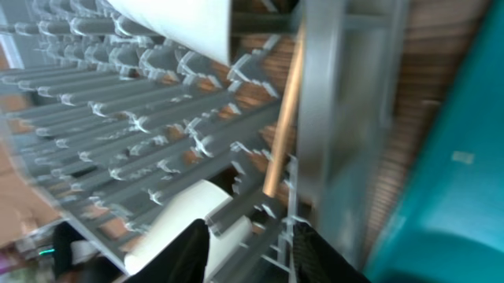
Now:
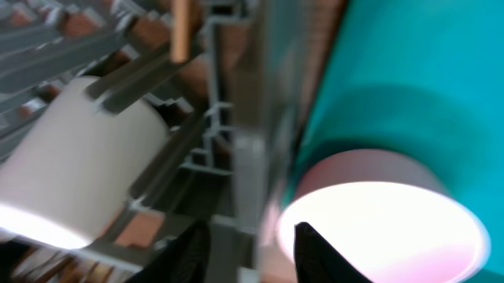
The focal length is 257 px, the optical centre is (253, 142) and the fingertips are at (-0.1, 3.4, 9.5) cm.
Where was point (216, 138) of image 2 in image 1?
[289, 242]
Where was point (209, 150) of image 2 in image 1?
[283, 250]
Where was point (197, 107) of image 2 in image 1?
[278, 216]
